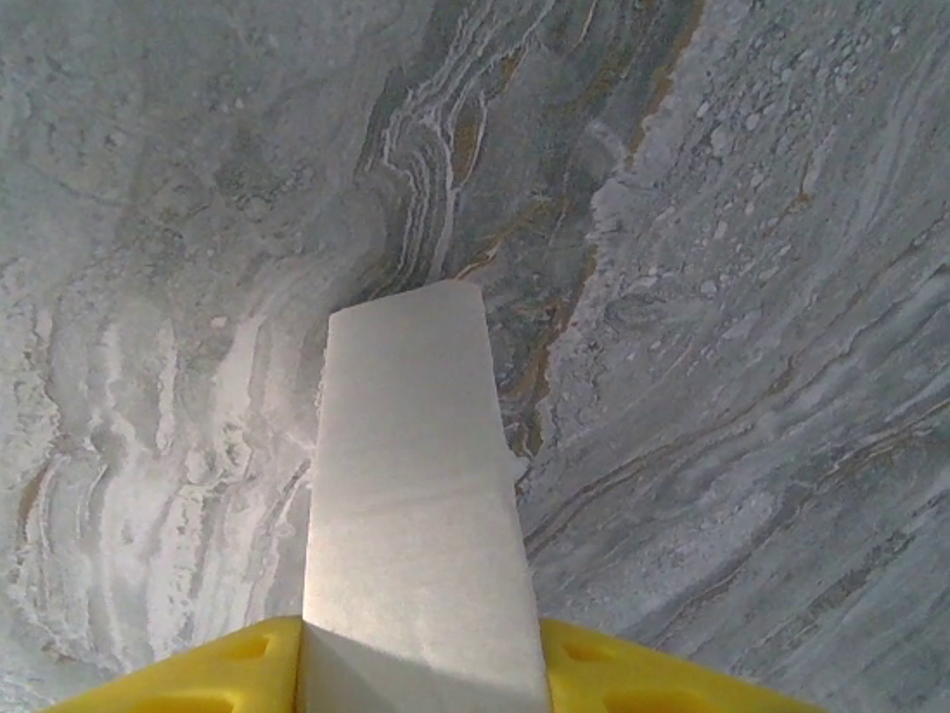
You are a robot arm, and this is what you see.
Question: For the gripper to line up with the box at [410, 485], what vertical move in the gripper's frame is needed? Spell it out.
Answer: up two centimetres

